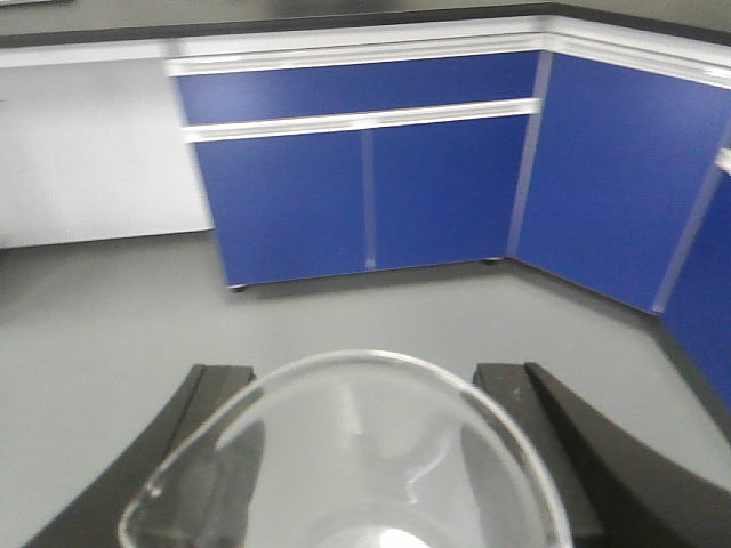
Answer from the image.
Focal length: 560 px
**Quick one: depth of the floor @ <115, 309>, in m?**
1.562

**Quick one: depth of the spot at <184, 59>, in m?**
1.127

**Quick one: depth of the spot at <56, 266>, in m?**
1.715

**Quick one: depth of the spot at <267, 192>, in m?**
1.346

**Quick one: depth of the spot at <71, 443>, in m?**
1.226

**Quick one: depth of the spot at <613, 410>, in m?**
1.265

